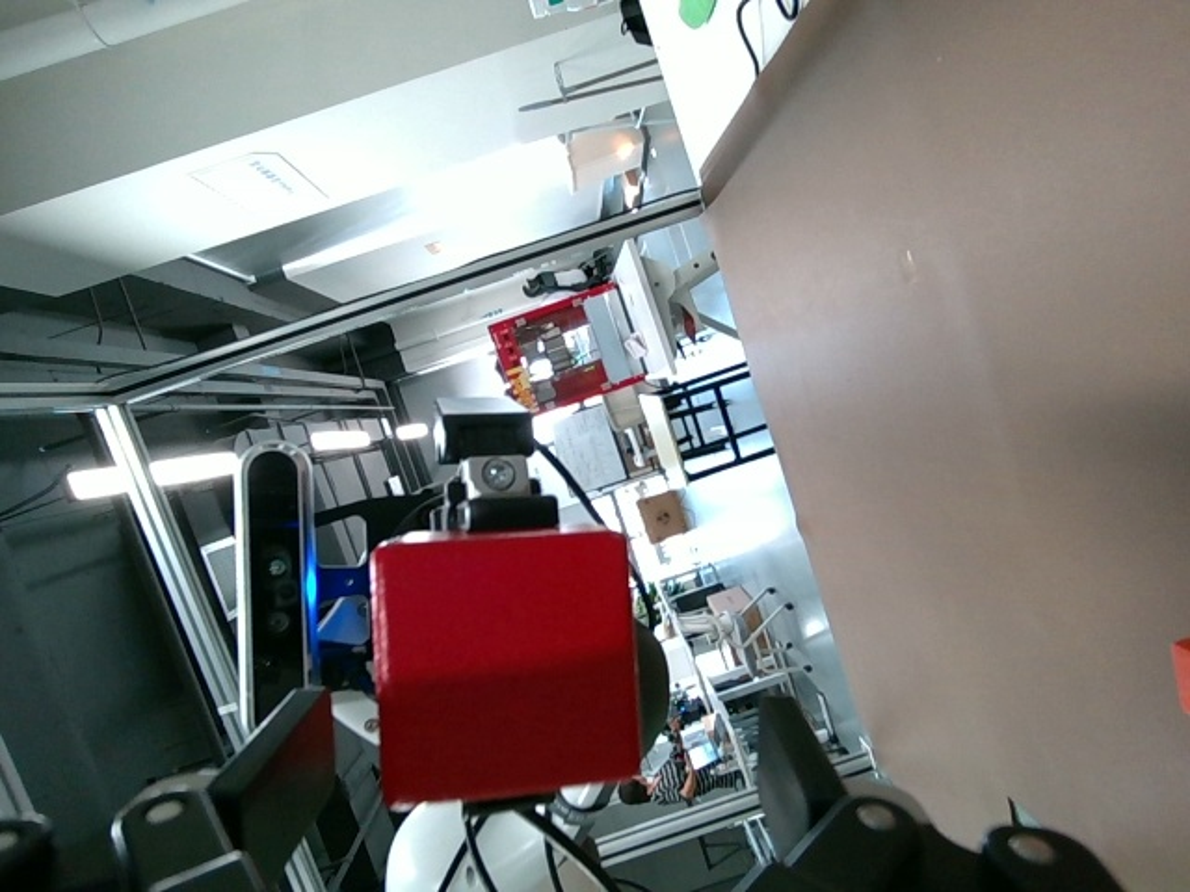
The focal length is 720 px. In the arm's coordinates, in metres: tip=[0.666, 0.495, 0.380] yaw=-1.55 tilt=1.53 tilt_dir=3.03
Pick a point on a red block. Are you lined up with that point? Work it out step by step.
Red block: at (502, 630)
Where the gripper would land if lowered straight down: (552, 710)
Error right in the image ≈ -0.020 m
Error up in the image ≈ -0.008 m (as if seen from straight overhead; perspective puts the point's pixel above the landing spot)
Image right, in the arm's axes = (cos(yaw), sin(yaw)) = (cos(-1.55), sin(-1.55)) = (0.021, -1.000)
Image up, in the arm's axes = (-sin(yaw), cos(yaw)) = (1.000, 0.021)
Move = error right × image right + error up × image up = -0.020 × (0.021, -1.000) + (-0.008) × (1.000, 0.021) = (-0.008, 0.020) m
Goal = tip + move = (0.666, 0.495) + (-0.008, 0.020) = (0.658, 0.515) m
Length of the move = √((-0.008)² + 0.020²) = 0.022 m
Lined up (within 0.02 m)? 0.022 ≥ 0.02, so no
